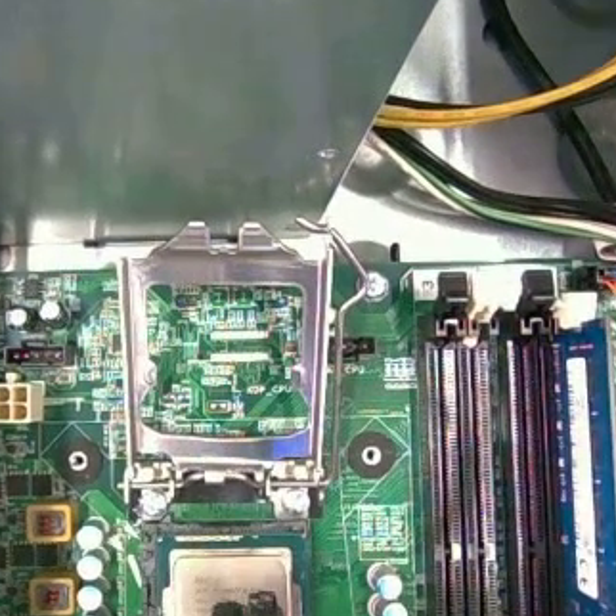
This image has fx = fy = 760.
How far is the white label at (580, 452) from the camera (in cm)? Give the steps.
True size ≈ 5.3 cm
Edge pixels: (576, 358), (588, 595)
Size in pixels = √((588 − 576)² + (595 − 358)²) = 237 px
Depth = focal length × true size / size in pixels = 760 × 5.3 / 237 = 17.0 cm
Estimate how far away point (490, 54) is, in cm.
21.0
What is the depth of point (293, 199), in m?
0.17
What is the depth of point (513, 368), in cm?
18.8
